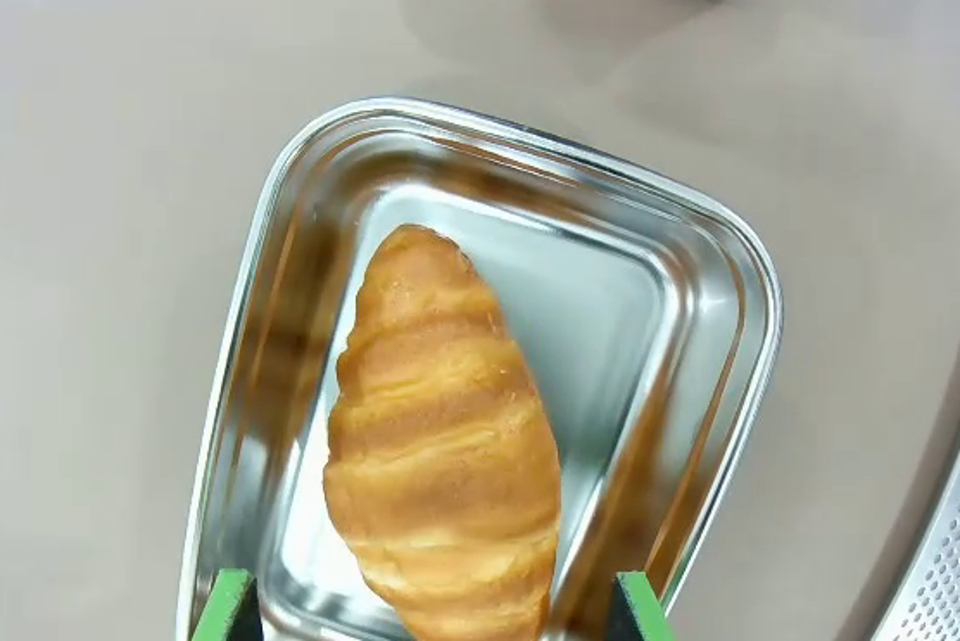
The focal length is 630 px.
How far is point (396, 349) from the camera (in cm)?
16.6
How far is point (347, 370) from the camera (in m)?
0.17
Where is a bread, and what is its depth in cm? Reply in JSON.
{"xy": [442, 470], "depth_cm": 16.1}
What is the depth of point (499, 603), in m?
0.17
